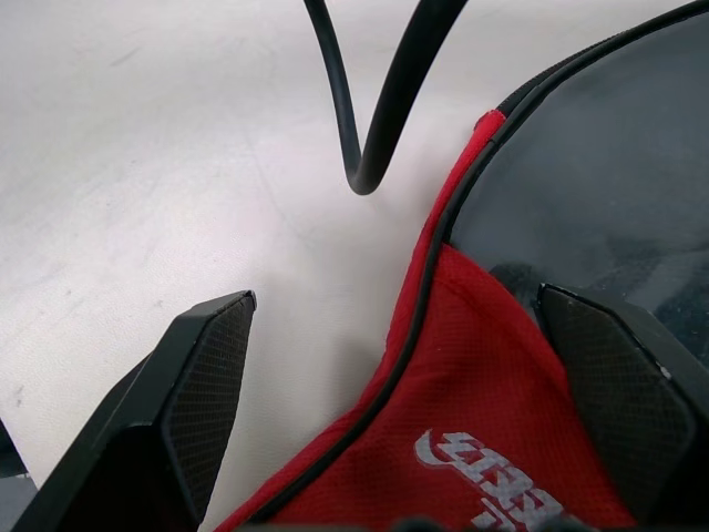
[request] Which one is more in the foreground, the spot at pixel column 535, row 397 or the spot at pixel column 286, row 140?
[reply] The spot at pixel column 535, row 397
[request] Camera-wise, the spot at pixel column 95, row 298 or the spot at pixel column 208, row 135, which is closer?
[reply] The spot at pixel column 95, row 298
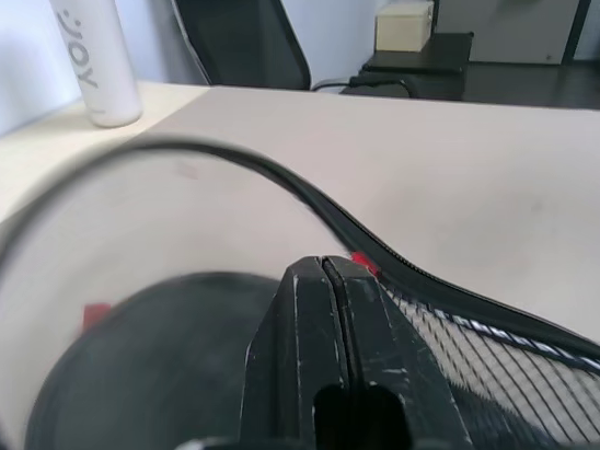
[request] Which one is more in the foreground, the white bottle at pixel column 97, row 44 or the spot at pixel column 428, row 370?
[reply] The spot at pixel column 428, row 370
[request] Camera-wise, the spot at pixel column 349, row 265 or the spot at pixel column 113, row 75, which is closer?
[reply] The spot at pixel column 349, row 265
